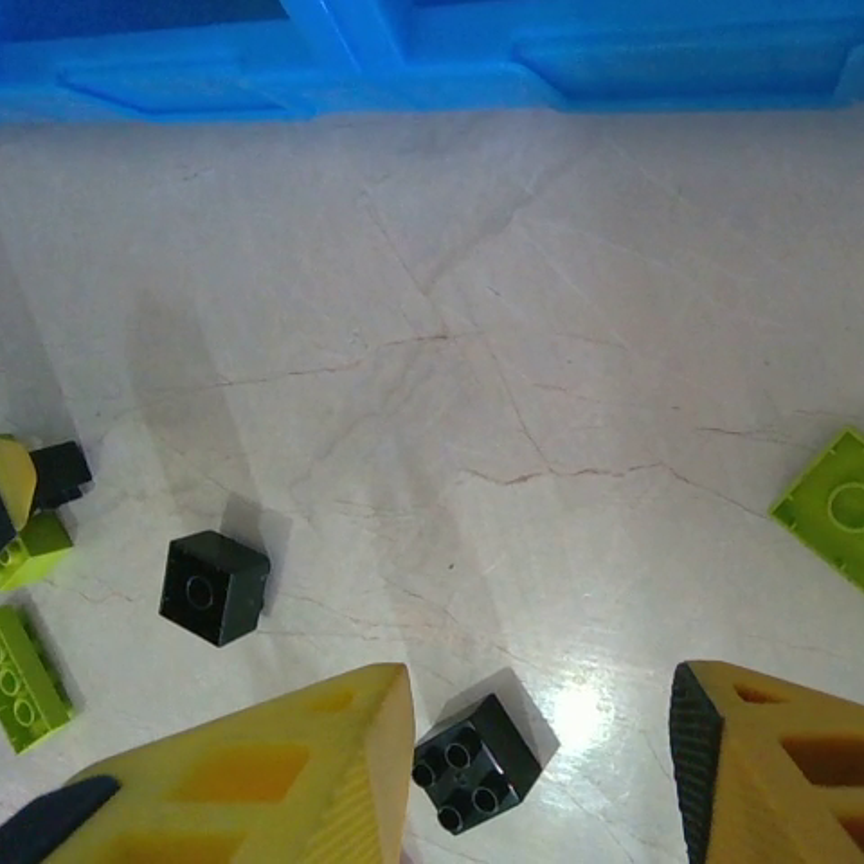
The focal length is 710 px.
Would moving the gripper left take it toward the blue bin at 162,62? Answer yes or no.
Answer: Yes
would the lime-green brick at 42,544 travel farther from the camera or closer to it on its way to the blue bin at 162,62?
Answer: Closer
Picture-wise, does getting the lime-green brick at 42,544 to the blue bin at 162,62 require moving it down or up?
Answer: Up
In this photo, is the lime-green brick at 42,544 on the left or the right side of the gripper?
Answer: Left
